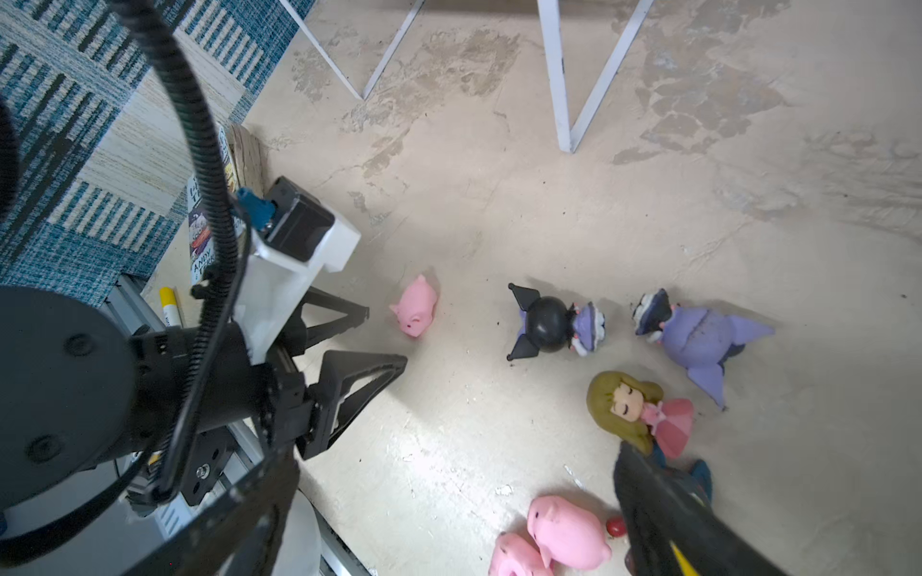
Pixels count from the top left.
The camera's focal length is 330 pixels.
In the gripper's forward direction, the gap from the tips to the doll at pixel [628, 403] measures 7.9cm.
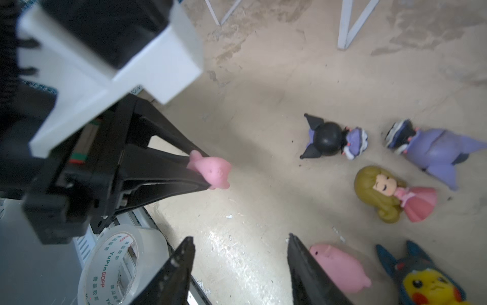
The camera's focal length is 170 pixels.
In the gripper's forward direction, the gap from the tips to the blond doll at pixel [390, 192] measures 5.5cm.
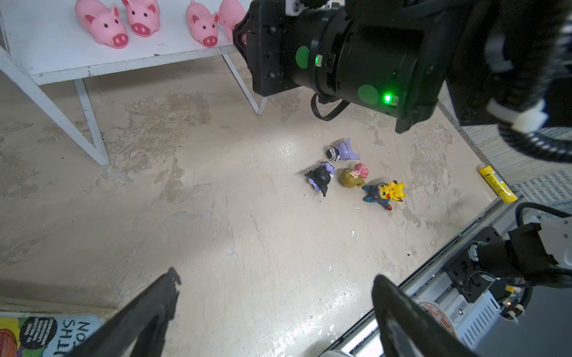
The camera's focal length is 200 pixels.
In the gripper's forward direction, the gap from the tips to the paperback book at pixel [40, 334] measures 5.6cm.
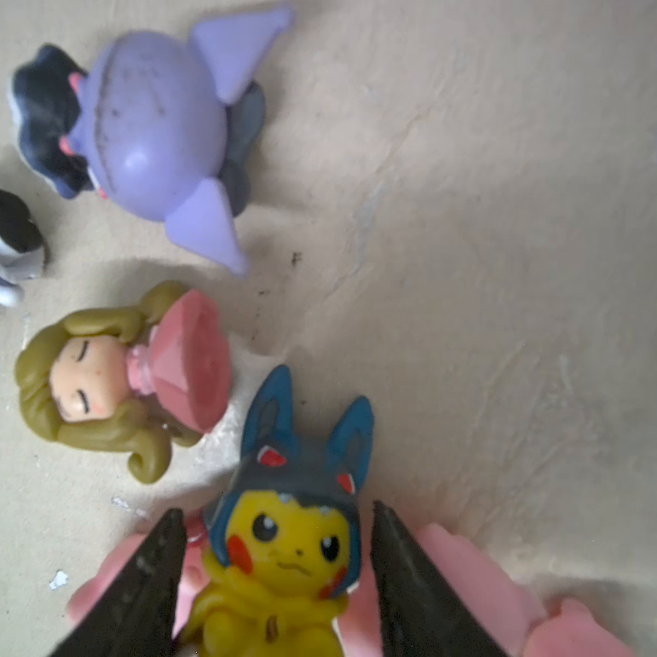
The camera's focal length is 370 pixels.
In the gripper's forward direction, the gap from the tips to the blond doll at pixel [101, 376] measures 1.3cm.
